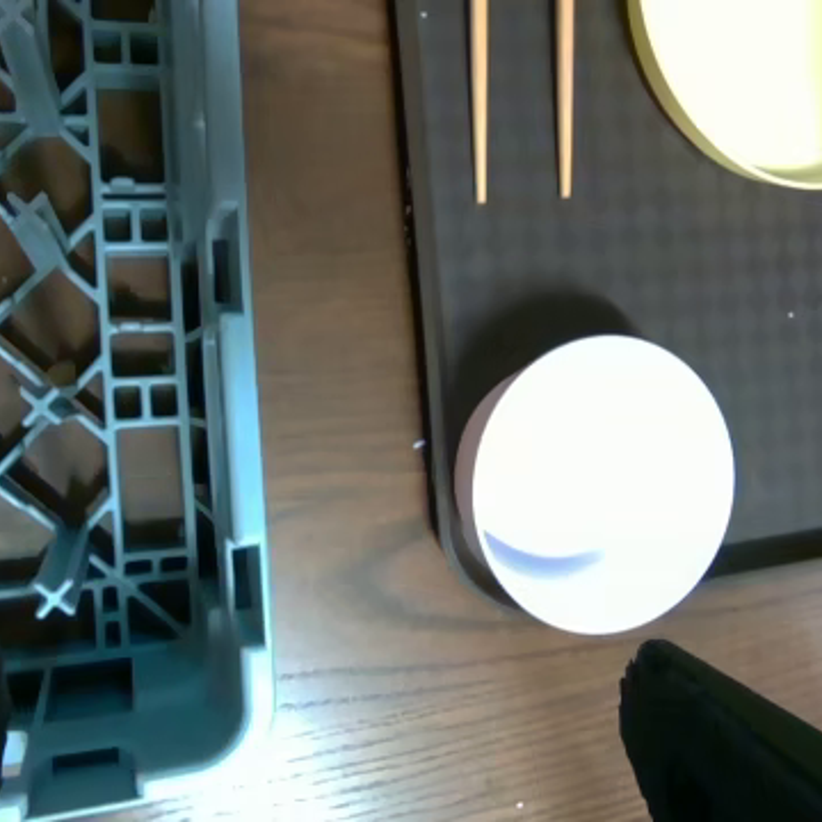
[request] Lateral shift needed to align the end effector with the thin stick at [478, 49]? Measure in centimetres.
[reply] Right by 7.0 centimetres.
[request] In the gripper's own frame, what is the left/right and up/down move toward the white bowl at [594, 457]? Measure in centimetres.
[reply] Right by 12.7 centimetres, down by 9.6 centimetres.
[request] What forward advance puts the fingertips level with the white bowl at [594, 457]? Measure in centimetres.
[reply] 22.5 centimetres.
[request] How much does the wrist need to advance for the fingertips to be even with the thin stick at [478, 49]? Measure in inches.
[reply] 11.4 inches.
